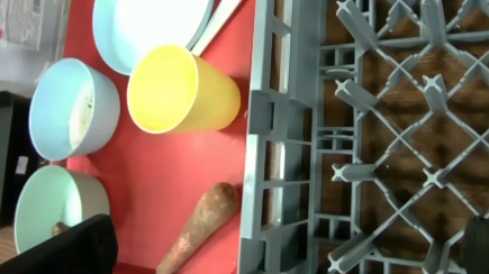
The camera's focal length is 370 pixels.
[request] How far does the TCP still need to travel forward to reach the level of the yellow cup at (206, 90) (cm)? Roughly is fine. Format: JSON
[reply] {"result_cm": 20}
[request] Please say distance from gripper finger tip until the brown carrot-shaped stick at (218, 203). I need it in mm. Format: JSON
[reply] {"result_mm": 241}
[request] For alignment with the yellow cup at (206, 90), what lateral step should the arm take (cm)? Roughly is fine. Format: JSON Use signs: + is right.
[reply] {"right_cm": -7}
